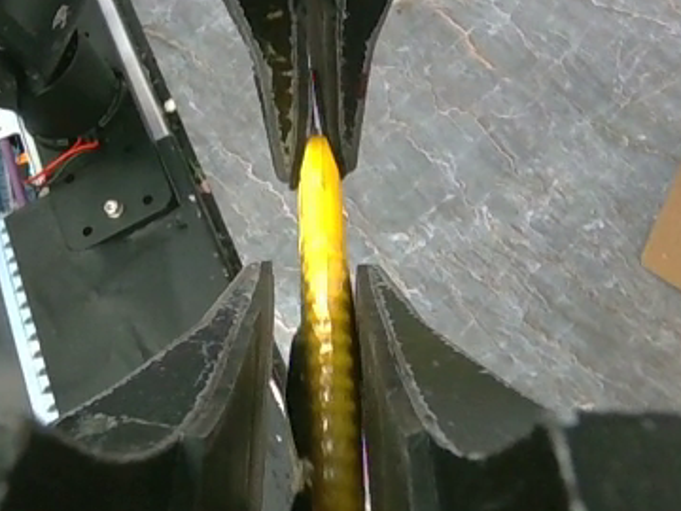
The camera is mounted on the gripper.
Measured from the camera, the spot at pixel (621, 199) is 15.6 in away.
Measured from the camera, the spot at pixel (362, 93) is 5.5 in away.
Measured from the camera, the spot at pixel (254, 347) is 4.8 in away.
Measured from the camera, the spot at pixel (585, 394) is 14.5 in away.
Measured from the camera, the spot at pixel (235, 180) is 17.3 in away.
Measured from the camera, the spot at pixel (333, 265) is 5.5 in away.
